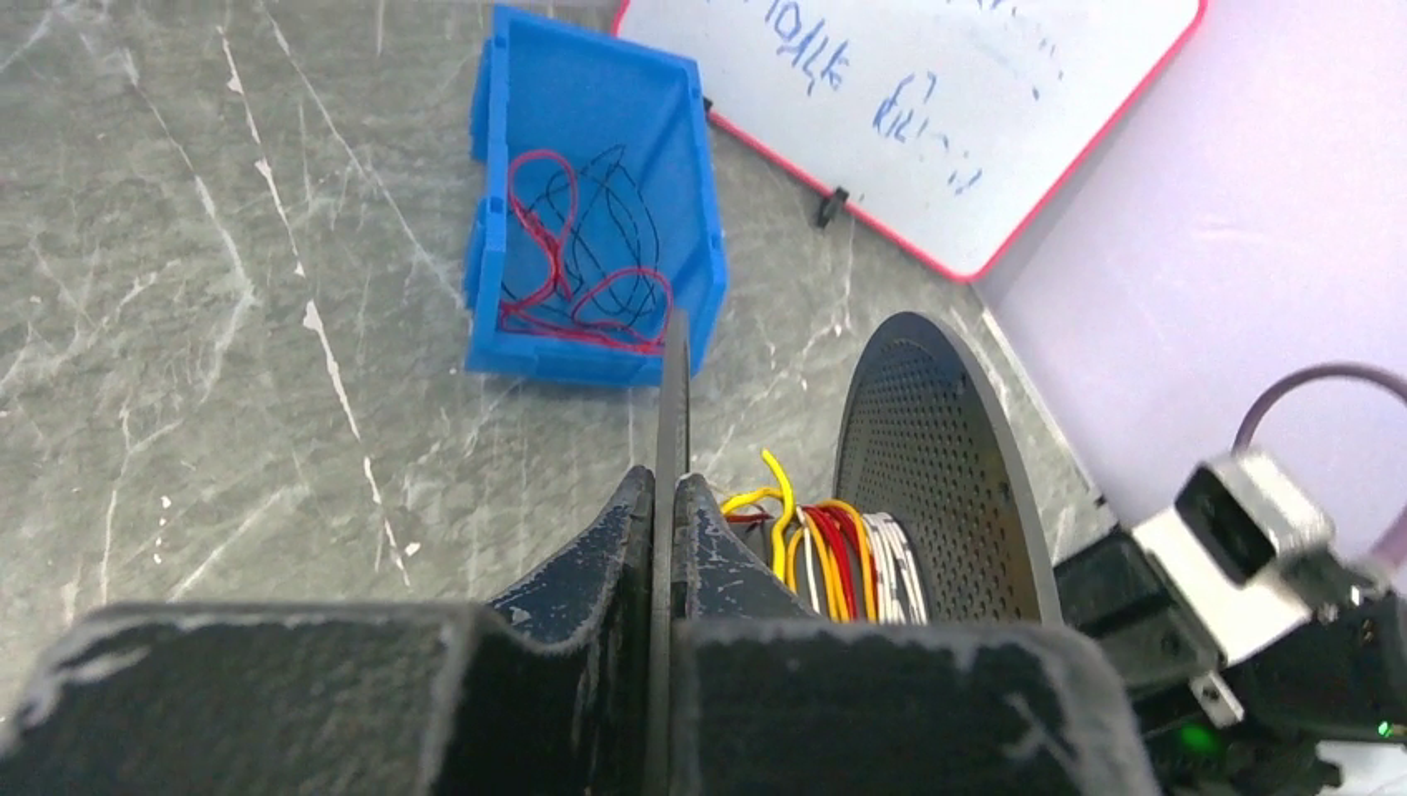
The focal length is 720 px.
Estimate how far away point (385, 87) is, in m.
0.553
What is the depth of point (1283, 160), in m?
0.560
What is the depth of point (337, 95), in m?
0.533
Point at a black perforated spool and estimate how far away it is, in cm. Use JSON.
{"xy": [925, 456], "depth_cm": 17.1}
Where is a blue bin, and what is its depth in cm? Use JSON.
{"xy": [583, 95], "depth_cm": 54.3}
